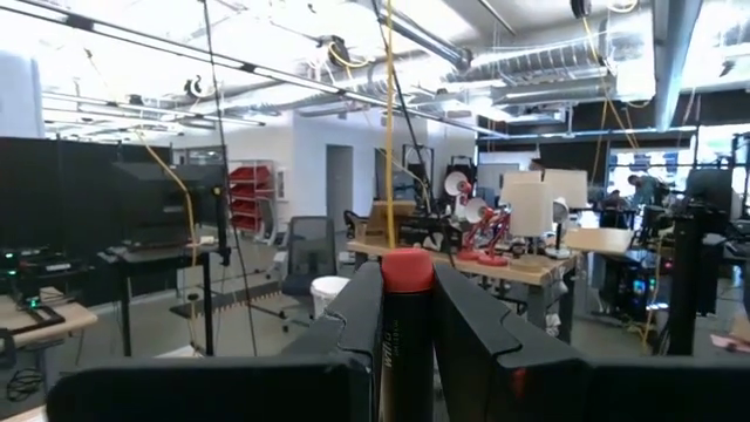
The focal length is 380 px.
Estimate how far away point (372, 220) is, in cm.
244.0
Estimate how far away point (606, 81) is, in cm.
430.5
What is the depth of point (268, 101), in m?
5.44
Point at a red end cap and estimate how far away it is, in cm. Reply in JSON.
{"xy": [407, 269], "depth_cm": 9.4}
